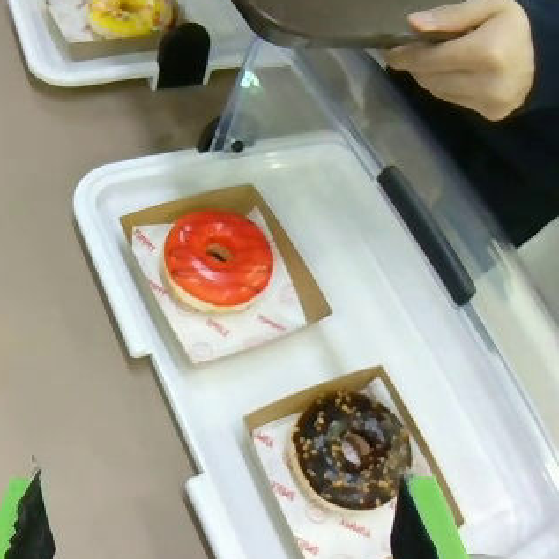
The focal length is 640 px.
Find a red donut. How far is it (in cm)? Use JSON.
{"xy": [216, 251], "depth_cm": 51.0}
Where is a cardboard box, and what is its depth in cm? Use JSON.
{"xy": [94, 48], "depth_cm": 61.4}
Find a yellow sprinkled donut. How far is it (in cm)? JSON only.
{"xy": [122, 9], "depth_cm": 65.3}
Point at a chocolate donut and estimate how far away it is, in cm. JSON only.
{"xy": [350, 450], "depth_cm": 45.0}
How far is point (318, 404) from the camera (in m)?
0.464
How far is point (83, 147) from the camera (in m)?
0.580
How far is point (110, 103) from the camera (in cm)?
61.6
